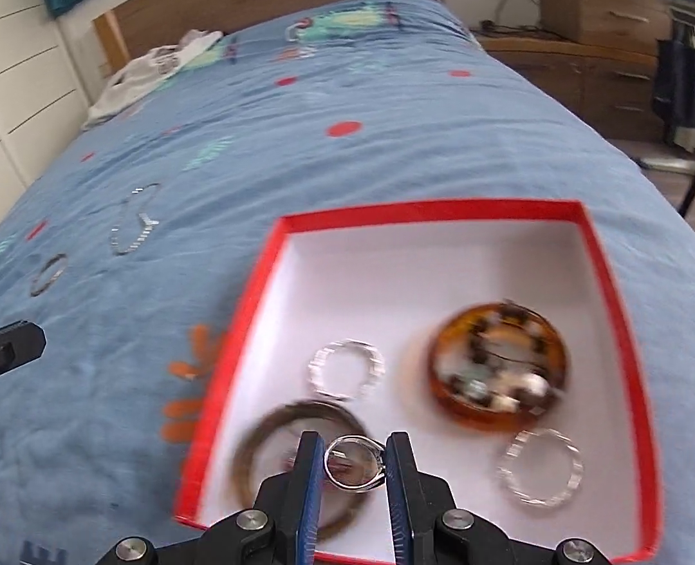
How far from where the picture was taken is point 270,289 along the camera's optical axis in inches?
9.92

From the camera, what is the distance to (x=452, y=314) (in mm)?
228

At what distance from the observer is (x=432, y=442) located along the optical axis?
17.7 cm

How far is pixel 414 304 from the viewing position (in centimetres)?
24.0

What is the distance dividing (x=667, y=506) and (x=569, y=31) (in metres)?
1.719

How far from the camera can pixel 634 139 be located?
1.336 metres

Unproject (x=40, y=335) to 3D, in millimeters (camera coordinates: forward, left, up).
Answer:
(153, 153, -20)

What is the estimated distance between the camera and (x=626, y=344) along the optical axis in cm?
15.0

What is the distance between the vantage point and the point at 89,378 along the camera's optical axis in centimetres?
25.4

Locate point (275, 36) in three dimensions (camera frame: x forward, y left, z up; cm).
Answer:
(116.9, 24.7, 86.1)

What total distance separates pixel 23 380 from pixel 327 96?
0.583m

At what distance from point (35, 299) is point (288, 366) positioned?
376 mm

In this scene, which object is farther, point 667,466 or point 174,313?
point 174,313

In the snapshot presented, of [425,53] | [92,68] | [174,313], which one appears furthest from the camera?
[92,68]

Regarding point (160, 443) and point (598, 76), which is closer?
point (160, 443)

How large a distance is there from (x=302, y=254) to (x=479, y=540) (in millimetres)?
244

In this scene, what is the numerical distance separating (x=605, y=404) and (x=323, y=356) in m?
0.159

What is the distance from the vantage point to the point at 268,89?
73.4cm

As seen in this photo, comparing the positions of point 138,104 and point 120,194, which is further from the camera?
point 138,104

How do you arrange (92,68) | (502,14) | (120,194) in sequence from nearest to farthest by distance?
(120,194) → (502,14) → (92,68)

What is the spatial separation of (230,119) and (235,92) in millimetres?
221

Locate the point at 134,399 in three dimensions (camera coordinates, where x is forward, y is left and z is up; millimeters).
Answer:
(229, 143, -73)

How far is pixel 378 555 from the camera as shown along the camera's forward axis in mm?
143
